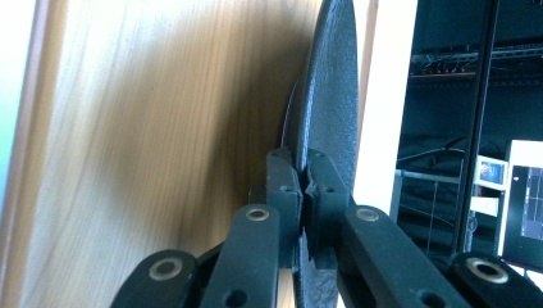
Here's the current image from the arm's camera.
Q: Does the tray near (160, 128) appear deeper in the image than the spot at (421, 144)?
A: nope
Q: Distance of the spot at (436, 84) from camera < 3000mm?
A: yep
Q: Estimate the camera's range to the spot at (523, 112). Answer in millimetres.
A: Approximately 1347mm.
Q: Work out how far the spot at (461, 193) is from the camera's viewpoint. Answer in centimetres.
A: Depth: 105.4cm.
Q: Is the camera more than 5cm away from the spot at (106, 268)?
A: yep
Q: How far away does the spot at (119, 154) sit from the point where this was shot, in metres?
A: Looks like 0.109m.
